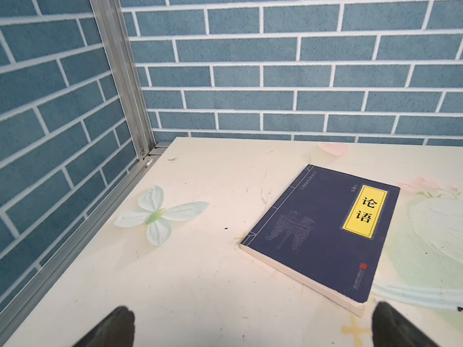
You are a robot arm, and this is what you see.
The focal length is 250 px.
Fingertips to the dark blue book: how far?
Answer: Estimated at 7.4 inches.
